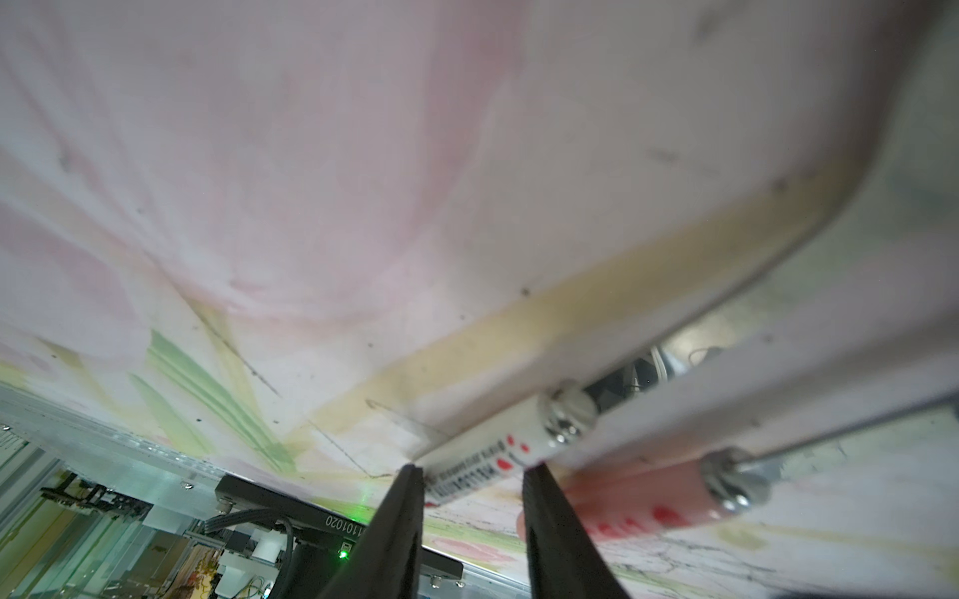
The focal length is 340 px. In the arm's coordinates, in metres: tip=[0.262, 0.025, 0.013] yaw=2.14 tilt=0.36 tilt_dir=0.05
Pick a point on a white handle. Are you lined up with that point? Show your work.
White handle: pixel (487, 456)
Where the gripper would land: (478, 462)
Gap right in the image: about 0.003 m
Gap up in the image: about 0.031 m
Image right, in the arm's axes = (cos(yaw), sin(yaw)) = (cos(2.14), sin(2.14)) = (-0.539, 0.842)
Image up, in the arm's axes = (-sin(yaw), cos(yaw)) = (-0.842, -0.539)
Move = gap right * image right + gap up * image up = 0.003 * (-0.539, 0.842) + 0.031 * (-0.842, -0.539) = (-0.028, -0.014) m
Goal = tip + move = (0.262, 0.025) + (-0.028, -0.014) = (0.234, 0.011) m
Length of the move = sqrt((-0.028)^2 + (-0.014)^2) = 0.031 m
Lined up (within 0.02 m)? 0.031 >= 0.02, so no
